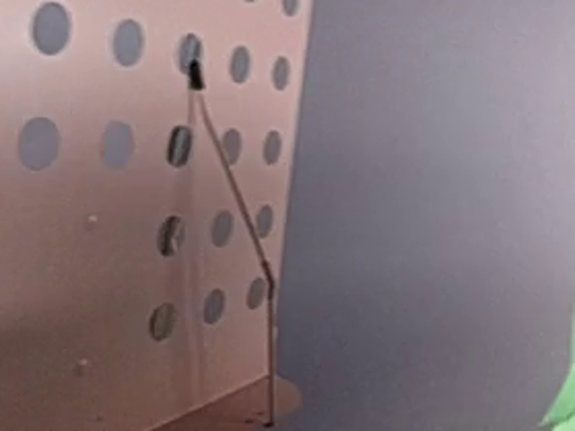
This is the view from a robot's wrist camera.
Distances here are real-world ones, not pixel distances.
The distance of the spot at pixel [466, 396] from the spot at pixel [29, 368] is about 65 centimeters.
The camera sees the spot at pixel [369, 351] at a depth of 86 centimeters.
Along the camera's viewing axis, the spot at pixel [534, 27] is 73 centimeters out.
Depth comparison of the spot at pixel [466, 396] and the spot at pixel [281, 135]: the farther is the spot at pixel [466, 396].
When the spot at pixel [29, 368] and the spot at pixel [157, 238] are compared by camera distance, the farther is the spot at pixel [157, 238].
The distance between the lens and the spot at pixel [382, 322] is 85 centimeters.
The vector from the spot at pixel [382, 322] to the spot at pixel [281, 135] has a length of 49 centimeters.
